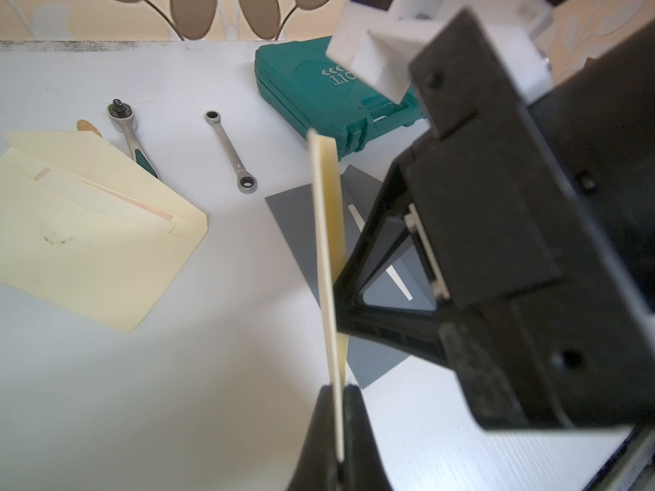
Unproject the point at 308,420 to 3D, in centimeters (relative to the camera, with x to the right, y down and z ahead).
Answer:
(-1.4, 13.3, 22.4)

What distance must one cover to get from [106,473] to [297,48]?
478 mm

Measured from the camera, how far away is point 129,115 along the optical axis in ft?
1.11

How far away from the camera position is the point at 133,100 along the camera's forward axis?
37.3 cm

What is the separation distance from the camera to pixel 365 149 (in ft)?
1.31

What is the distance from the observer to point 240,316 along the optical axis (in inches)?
10.09

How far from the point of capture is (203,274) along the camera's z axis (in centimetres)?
27.1

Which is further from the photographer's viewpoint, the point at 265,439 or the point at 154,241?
the point at 154,241

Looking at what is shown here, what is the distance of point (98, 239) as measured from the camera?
271 mm

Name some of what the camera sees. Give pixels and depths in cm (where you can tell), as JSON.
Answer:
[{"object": "ratchet handle", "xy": [129, 132], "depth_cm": 33.2}, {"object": "grey sheet", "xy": [297, 212]}, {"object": "green case", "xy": [315, 97], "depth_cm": 35.6}, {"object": "cream envelope", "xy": [329, 237]}, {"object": "spanner", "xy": [232, 152], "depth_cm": 35.1}, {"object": "white table", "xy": [161, 382], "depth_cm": 22.2}]

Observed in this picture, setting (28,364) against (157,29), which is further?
(157,29)

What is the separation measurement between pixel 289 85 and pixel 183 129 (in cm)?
14.7

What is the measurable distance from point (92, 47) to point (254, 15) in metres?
0.26

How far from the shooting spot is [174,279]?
0.26 meters

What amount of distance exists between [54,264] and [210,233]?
0.13m

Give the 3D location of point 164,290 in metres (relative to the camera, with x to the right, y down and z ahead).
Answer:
(-0.147, 0.039, 0.257)

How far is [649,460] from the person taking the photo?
0.25m

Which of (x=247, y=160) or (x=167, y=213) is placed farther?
(x=247, y=160)
